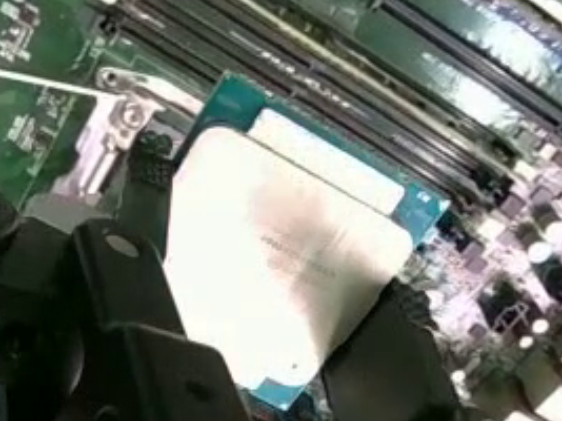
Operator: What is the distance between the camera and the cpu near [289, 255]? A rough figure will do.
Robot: About 0.15 meters from the camera.
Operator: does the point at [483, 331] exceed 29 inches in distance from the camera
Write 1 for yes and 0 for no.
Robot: 0
